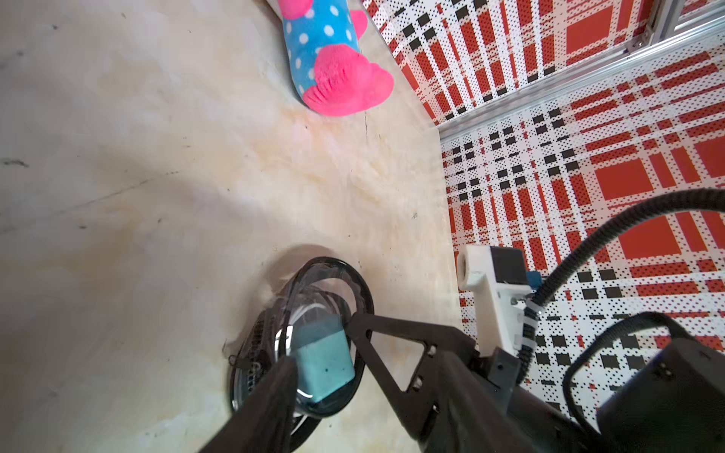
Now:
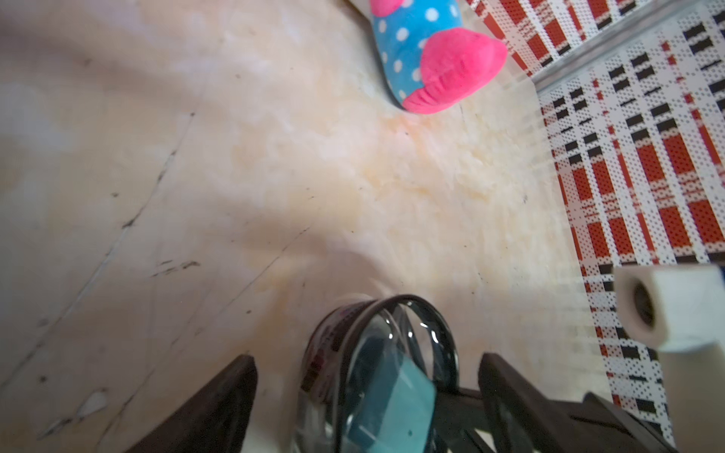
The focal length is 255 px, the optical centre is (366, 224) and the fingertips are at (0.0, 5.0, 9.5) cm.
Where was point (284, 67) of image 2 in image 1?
[181, 27]
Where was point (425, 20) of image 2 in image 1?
[323, 33]
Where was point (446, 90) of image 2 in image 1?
[333, 92]
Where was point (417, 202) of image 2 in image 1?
[306, 185]
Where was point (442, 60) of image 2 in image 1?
[330, 66]
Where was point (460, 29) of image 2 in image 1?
[346, 46]
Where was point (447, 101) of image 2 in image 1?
[336, 103]
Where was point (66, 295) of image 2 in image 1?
out of view
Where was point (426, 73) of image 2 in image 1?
[318, 74]
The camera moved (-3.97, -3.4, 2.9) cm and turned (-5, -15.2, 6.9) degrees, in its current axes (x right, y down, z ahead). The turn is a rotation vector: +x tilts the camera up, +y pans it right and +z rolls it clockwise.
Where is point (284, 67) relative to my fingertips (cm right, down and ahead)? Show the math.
Same point in image 1: (181, 27)
Lens distortion: small
Corrected for the turn = (181, 27) rotated by (5, 15.2, -6.9) degrees = (241, 41)
Disparity in x = 241 - 284 = -43 px
Pixels from centre = 241 - 366 = -125 px
Depth = (focal length × move right - pixels from centre × move ahead) / disparity = (255 × (-3.97) - (-125) × 2.9) / (-43) = (-1012.35 - (-362.5)) / (-43) = -649.85 / (-43) = 15.1 cm
Right of the camera ≈ -4.9 cm
Down from the camera ≈ -8.7 cm
Offset = (right, down, depth) - fingertips = (-4.9, -8.7, 15.1) - (0.0, 5.0, 9.5) = (-4.9, -13.7, 5.6) cm
Between the fingers? no
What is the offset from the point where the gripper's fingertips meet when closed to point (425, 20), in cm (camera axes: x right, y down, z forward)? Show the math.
Same point in image 1: (323, 33)
Lens distortion: small
Corrected for the turn = (323, 33) rotated by (5, 15.2, -6.9) degrees = (365, 4)
Disparity in x = 365 - 425 = -60 px
Pixels from centre = 365 - 366 = -1 px
Depth = (focal length × move right - pixels from centre × move ahead) / disparity = (255 × (-3.97) - (-1) × 2.9) / (-60) = (-1012.35 - (-2.9)) / (-60) = -1009.45 / (-60) = 16.8 cm
Right of the camera ≈ 3.9 cm
Down from the camera ≈ -12.6 cm
Offset = (right, down, depth) - fingertips = (3.9, -12.6, 16.8) - (0.0, 5.0, 9.5) = (3.9, -17.6, 7.3) cm
Between the fingers? no
